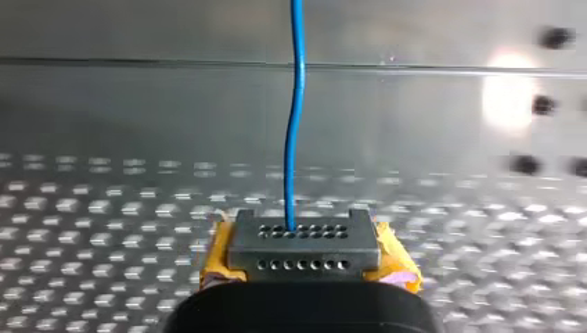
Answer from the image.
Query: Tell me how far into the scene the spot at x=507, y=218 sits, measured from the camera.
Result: 21.8 cm
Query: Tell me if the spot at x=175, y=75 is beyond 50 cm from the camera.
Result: no
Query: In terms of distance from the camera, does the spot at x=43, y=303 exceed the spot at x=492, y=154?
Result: yes
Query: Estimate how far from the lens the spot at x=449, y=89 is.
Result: 20.4 cm
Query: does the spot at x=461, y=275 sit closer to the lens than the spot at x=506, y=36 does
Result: no
